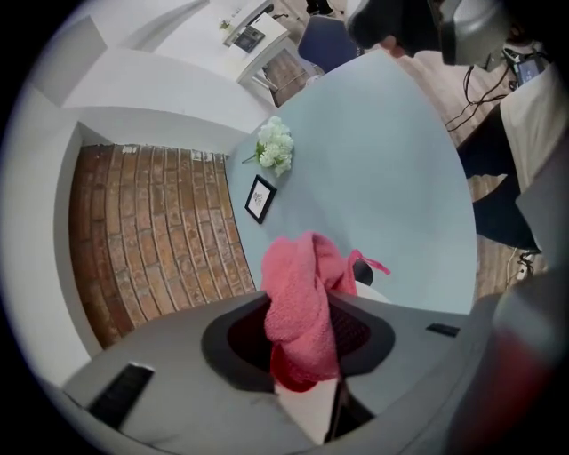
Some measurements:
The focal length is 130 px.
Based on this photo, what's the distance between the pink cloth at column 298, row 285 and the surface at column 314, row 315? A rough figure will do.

2 cm

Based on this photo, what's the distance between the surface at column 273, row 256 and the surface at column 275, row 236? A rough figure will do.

39 cm

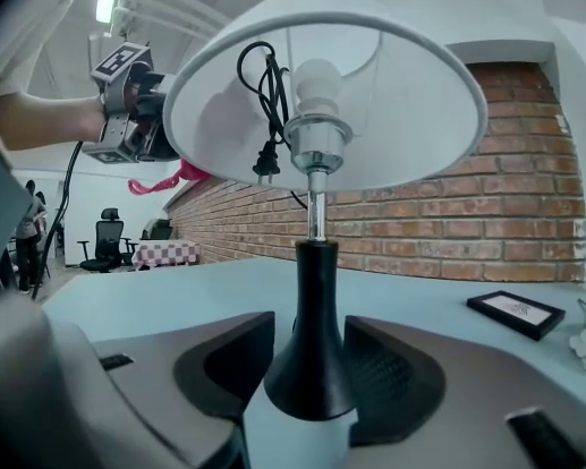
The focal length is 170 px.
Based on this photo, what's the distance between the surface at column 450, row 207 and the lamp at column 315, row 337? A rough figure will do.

51 cm

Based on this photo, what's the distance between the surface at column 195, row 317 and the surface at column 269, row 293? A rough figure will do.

16 cm

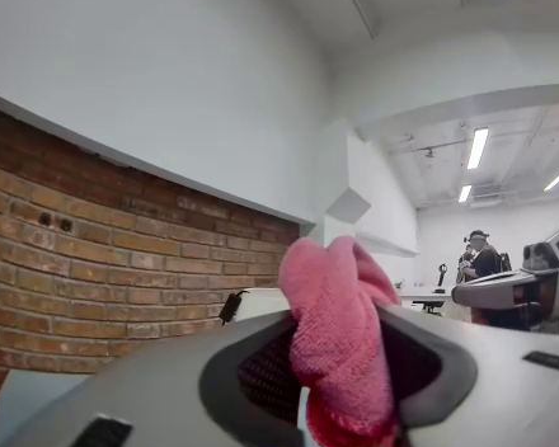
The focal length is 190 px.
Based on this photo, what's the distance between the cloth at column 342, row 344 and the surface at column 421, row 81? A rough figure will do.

153 cm

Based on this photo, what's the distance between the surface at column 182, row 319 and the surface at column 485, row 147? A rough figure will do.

443 cm

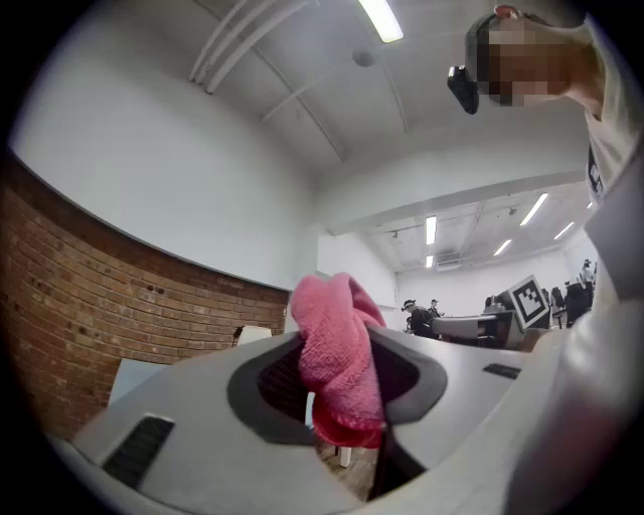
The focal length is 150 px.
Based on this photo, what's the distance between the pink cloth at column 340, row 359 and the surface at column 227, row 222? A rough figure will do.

118 cm

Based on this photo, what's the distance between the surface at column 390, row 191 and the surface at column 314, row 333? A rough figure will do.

158 cm

